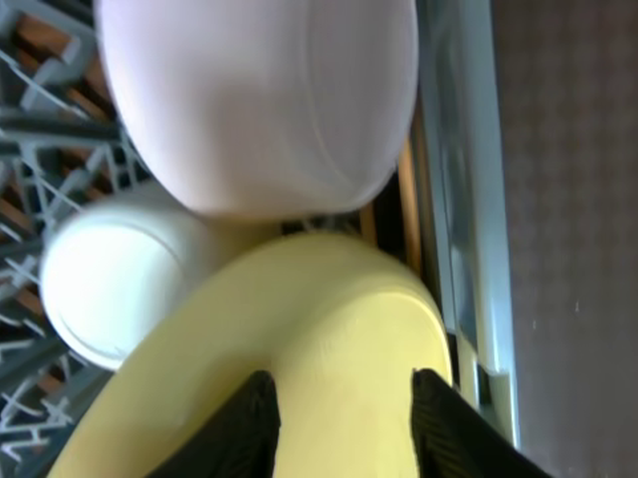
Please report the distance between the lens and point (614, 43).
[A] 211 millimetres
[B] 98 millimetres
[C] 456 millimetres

A

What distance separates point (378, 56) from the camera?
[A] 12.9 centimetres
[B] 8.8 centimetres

A

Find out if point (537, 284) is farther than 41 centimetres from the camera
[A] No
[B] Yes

A

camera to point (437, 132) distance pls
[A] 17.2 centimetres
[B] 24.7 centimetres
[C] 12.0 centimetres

A

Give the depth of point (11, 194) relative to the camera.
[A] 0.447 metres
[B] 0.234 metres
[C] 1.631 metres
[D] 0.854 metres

B

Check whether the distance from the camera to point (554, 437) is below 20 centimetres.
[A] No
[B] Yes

A

